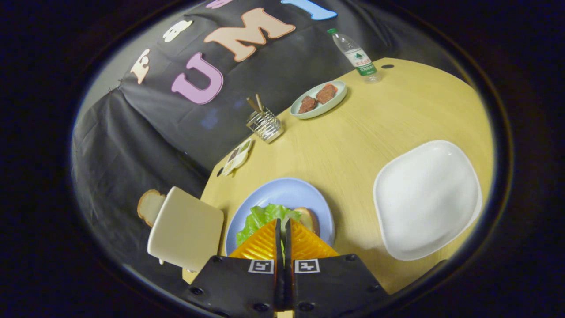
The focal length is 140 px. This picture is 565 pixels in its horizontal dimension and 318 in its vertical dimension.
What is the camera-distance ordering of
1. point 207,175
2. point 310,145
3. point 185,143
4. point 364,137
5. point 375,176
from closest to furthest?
point 375,176 < point 364,137 < point 310,145 < point 185,143 < point 207,175

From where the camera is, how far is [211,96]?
2.139ft

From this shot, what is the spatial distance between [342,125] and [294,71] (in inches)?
20.84

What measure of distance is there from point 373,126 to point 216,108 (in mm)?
794

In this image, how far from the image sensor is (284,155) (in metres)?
0.371

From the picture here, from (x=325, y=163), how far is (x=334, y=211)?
0.107 m

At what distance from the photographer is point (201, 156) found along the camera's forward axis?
2.931ft

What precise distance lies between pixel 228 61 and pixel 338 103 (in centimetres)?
62.8

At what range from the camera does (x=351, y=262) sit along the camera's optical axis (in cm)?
6.0

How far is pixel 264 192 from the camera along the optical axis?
28.3 centimetres

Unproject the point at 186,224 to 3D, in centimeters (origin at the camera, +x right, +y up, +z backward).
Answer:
(-21.8, -15.0, -23.4)

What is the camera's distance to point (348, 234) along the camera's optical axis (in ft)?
0.482

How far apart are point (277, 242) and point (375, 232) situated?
0.115 metres

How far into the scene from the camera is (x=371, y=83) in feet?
1.047

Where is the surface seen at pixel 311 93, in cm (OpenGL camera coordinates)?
(10.0, 32.4, -50.9)

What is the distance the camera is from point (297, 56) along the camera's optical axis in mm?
523

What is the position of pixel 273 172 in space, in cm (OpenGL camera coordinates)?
(-3.1, -2.2, -35.2)

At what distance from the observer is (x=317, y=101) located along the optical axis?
0.440 metres

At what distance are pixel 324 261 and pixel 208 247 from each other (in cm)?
30.7

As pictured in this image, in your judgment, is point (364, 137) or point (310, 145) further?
point (310, 145)

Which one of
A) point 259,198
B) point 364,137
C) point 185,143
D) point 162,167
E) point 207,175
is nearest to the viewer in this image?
point 364,137

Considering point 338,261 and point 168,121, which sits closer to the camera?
point 338,261

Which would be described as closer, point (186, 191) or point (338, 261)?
point (338, 261)
